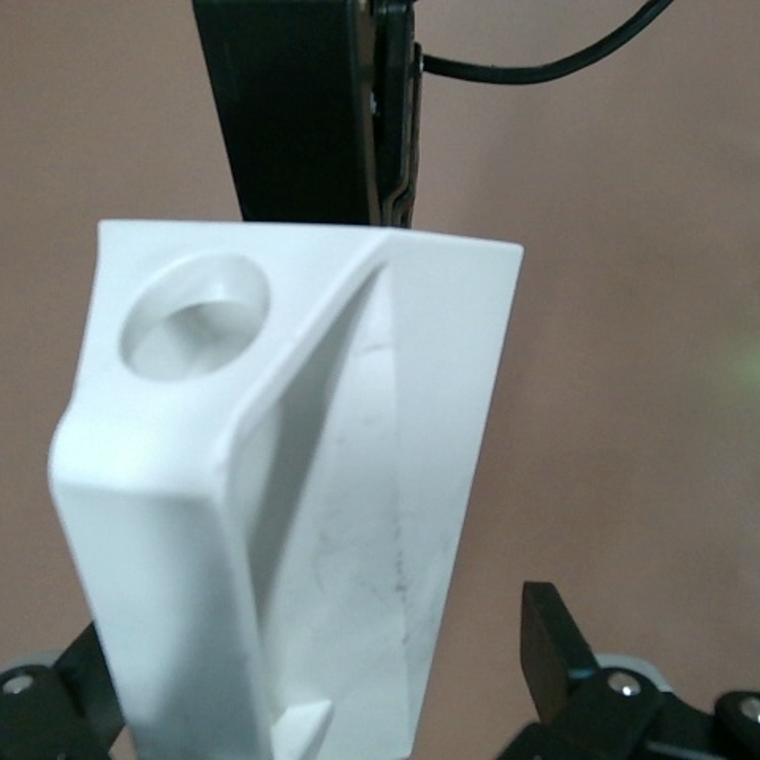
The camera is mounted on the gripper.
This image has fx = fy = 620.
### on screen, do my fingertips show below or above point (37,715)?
above

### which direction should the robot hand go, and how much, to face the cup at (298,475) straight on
left: 0.6 centimeters / up: 4.8 centimeters

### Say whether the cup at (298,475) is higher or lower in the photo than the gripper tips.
higher

